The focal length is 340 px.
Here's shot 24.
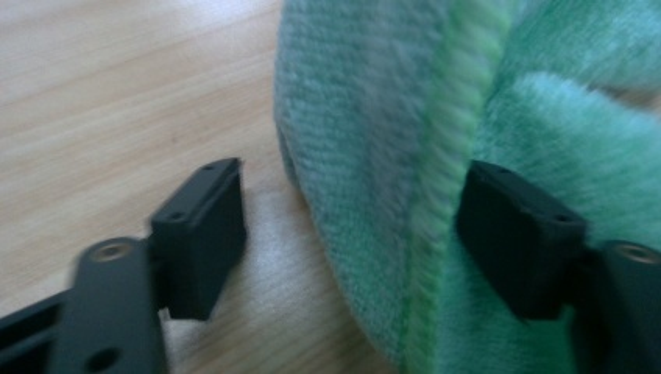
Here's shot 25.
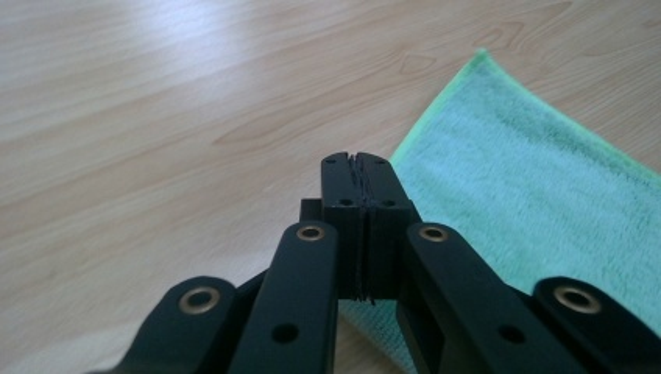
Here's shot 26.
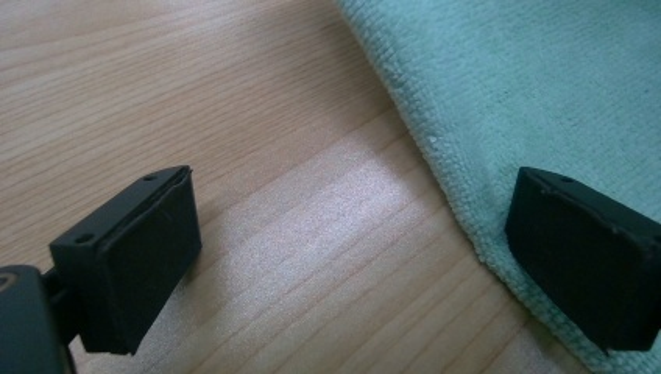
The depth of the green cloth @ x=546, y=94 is 108 millimeters.
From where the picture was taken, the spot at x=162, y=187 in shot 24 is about 110 millimeters away.
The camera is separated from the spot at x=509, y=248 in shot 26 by 88 millimeters.
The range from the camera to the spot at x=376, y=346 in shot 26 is 88 millimeters.
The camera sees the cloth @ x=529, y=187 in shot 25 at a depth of 183 millimeters.
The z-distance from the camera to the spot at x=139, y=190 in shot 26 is 73 millimeters.
